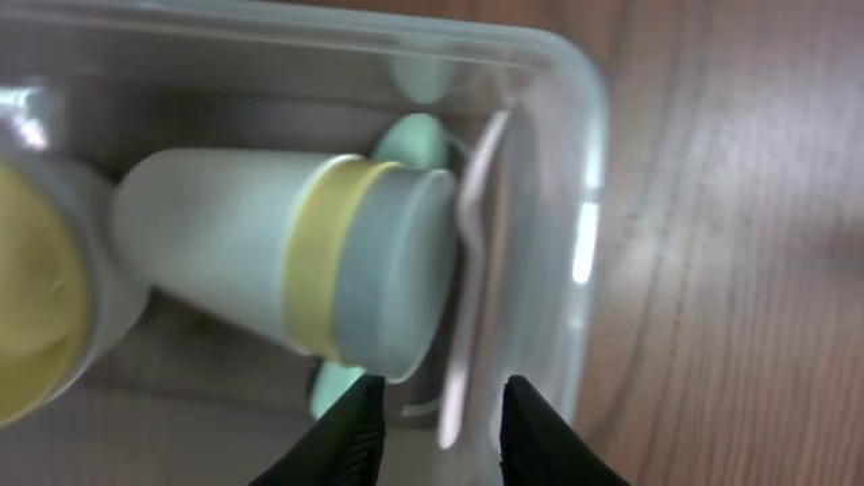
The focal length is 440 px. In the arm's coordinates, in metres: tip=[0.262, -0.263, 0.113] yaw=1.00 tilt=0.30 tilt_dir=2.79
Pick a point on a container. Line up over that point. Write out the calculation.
Container: at (240, 74)
Going straight down, the gripper lands at: (449, 273)
Offset right in the picture ≈ -0.099 m
Offset up in the picture ≈ 0.093 m
Picture right, in the arm's axes = (cos(yaw), sin(yaw)) = (cos(1.00), sin(1.00)) = (0.540, 0.841)
Picture up, in the arm's axes = (-sin(yaw), cos(yaw)) = (-0.841, 0.540)
Move = offset right × picture right + offset up × picture up = -0.099 × (0.540, 0.841) + 0.093 × (-0.841, 0.540) = (-0.132, -0.033) m
New position = tip + move = (0.262, -0.263) + (-0.132, -0.033) = (0.130, -0.296) m
Length of the move = √((-0.132)² + (-0.033)²) = 0.136 m
Lined up already (within 0.02 m)? 0.136 ≥ 0.02, so no
